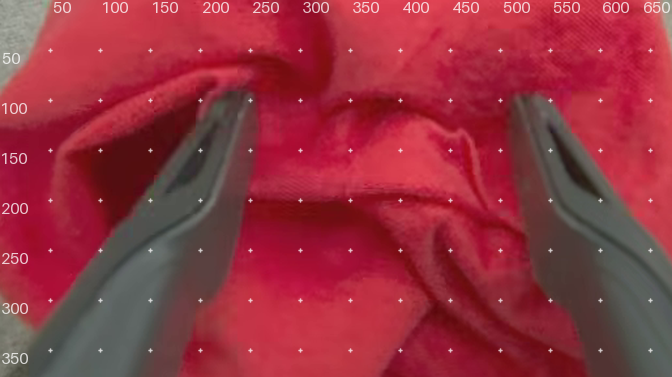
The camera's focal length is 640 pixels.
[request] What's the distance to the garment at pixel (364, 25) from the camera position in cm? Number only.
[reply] 9.4
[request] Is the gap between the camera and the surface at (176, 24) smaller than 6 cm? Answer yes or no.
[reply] no
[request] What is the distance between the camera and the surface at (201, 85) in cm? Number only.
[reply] 10.0
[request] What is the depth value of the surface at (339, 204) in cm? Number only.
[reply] 10.6
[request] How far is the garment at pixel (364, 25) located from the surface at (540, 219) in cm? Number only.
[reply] 3.8
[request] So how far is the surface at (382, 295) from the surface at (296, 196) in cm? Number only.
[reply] 2.0
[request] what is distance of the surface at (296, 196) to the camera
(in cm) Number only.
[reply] 10.0
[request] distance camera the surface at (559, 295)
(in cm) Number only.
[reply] 8.5
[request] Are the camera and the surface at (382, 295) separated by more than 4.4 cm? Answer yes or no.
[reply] yes
